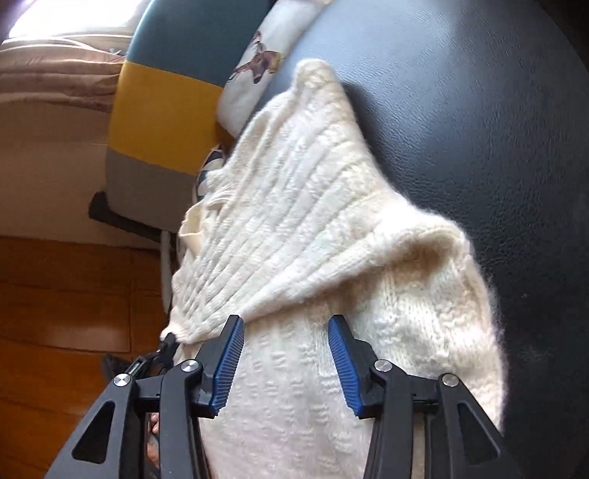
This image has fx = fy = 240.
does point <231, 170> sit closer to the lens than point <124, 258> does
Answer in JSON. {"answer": true}
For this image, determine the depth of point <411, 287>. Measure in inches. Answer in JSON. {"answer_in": 3.6}
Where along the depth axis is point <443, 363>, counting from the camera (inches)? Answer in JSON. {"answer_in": 2.7}
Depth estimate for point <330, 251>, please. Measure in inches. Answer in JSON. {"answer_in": 4.9}
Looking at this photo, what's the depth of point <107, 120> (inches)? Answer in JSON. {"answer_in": 29.4}
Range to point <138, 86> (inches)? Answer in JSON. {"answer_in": 21.6}
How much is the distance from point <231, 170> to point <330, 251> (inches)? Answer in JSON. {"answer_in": 7.0}
